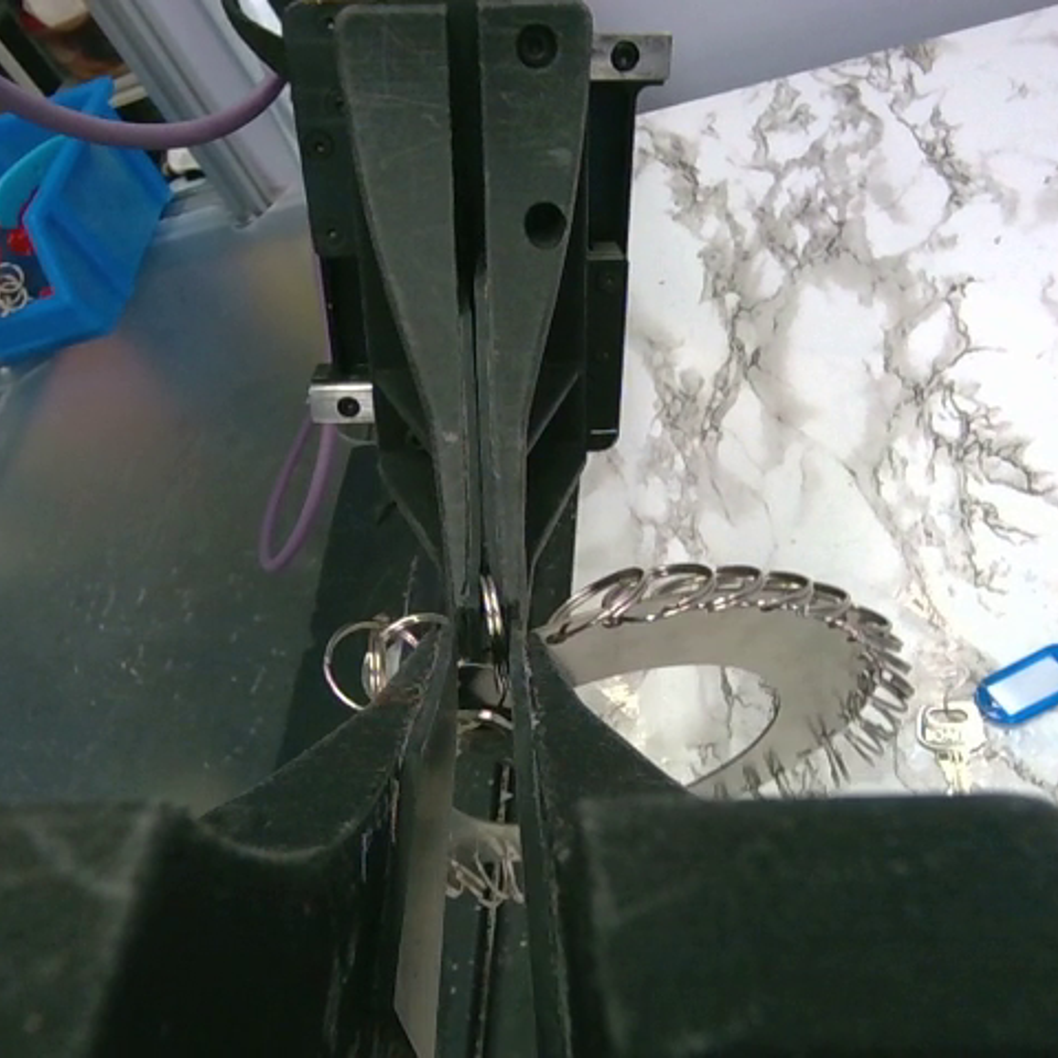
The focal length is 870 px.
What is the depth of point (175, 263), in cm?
78.7
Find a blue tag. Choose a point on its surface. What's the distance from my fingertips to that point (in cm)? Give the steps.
Where the fingertips would meet: pixel (484, 648), depth ≈ 14.9 cm
Blue tag: pixel (1050, 677), depth ≈ 34.9 cm
Ahead = object depth - fingertip depth = 34.9 - 14.9 = 20.0 cm
Right of the fingertips ≈ 22.2 cm
Down from the fingertips ≈ 3.9 cm
Total distance = sqrt(ahead^2 + right^2 + down^2) = sqrt(20.0^2 + 22.2^2 + 3.9^2) = 30.1 cm
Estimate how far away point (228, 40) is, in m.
0.703
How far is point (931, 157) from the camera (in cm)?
53.9
